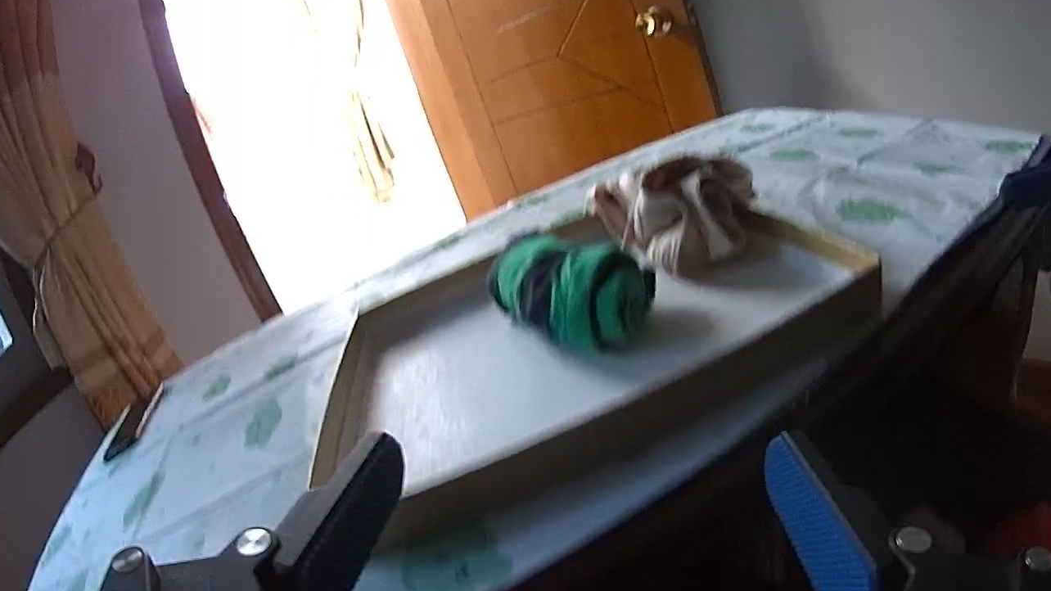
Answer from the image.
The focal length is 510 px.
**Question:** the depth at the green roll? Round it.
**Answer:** approx. 28 centimetres

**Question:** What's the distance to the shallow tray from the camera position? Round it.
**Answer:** approx. 28 centimetres

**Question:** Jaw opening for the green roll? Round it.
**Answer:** approx. 6 centimetres

